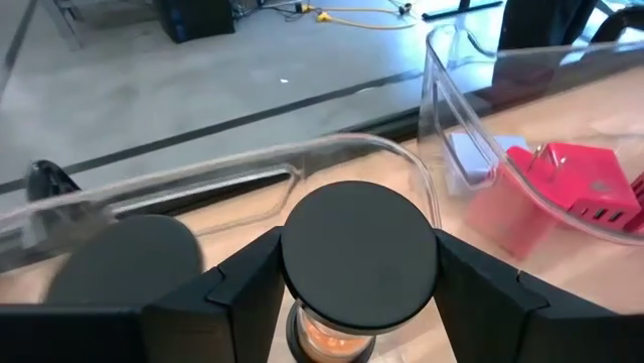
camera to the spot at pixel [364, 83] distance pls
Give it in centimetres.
192.3 cm
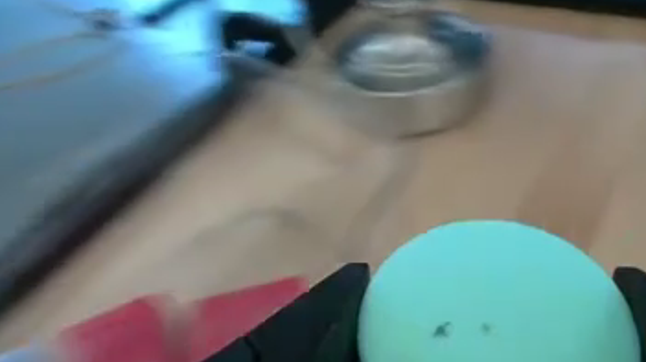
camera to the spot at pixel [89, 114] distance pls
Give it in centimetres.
230.9 cm
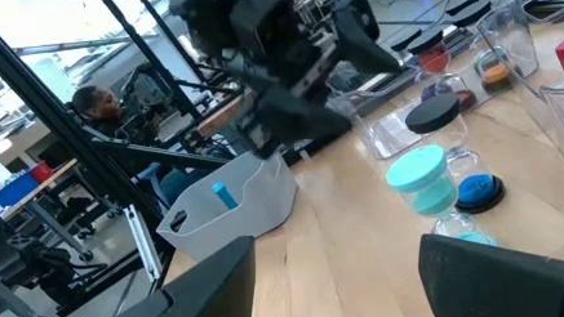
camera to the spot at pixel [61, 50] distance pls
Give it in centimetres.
374.4 cm
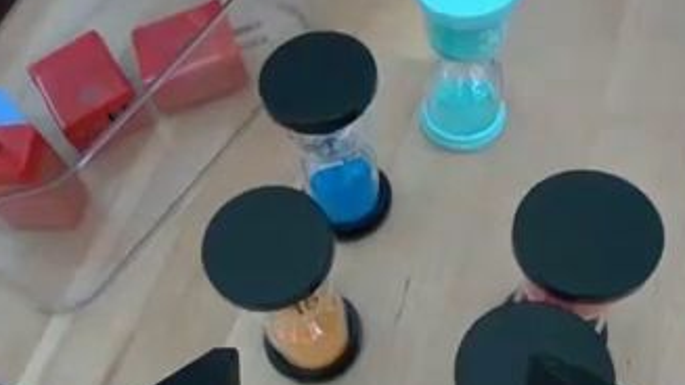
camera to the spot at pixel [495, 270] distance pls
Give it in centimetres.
32.3 cm
